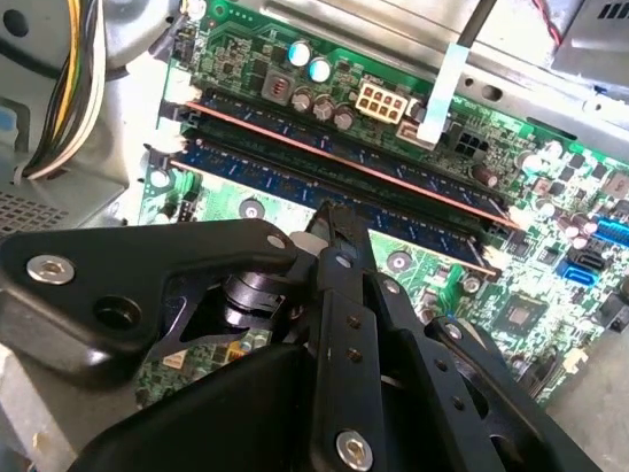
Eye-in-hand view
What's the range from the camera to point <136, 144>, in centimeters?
21.0
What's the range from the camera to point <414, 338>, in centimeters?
9.6
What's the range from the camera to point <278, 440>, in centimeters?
6.6
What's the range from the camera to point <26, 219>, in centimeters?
16.8
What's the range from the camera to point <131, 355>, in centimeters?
6.5
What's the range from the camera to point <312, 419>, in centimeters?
6.4
